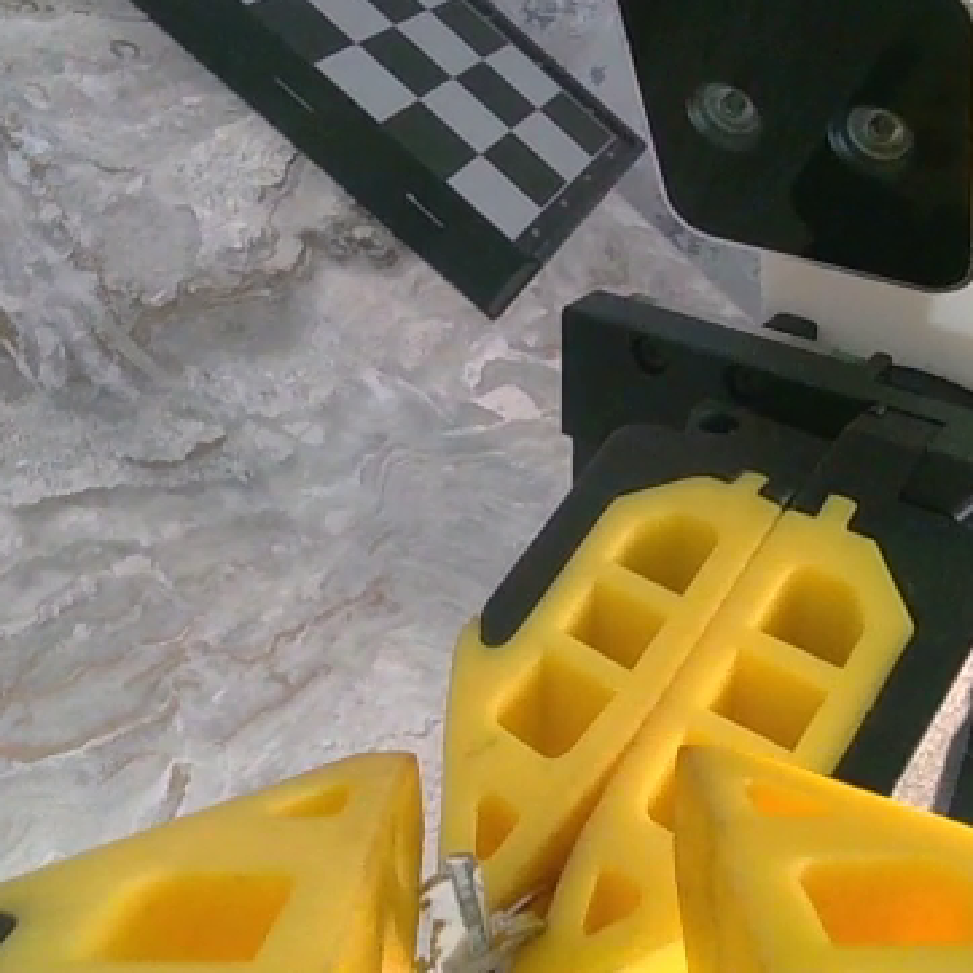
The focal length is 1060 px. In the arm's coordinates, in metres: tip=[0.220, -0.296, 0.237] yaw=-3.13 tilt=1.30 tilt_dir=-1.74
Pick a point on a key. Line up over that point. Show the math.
Key: pixel (466, 923)
Where the gripper would land: (477, 851)
Gap right in the image ≈ -0.001 m
Gap up in the image ≈ -0.008 m
Image right, in the arm's axes = (cos(yaw), sin(yaw)) = (cos(-3.13), sin(-3.13)) = (-1.000, -0.012)
Image up, in the arm's axes = (-sin(yaw), cos(yaw)) = (0.012, -1.000)
Move = gap right × image right + gap up × image up = -0.001 × (-1.000, -0.012) + (-0.008) × (0.012, -1.000) = (0.001, 0.008) m
Target = tip + move = (0.220, -0.296) + (0.001, 0.008) = (0.221, -0.288) m
Length of the move = √(0.001² + 0.008²) = 0.008 m
Lined up before moving (within 0.02 m)? 0.008 < 0.02, so yes
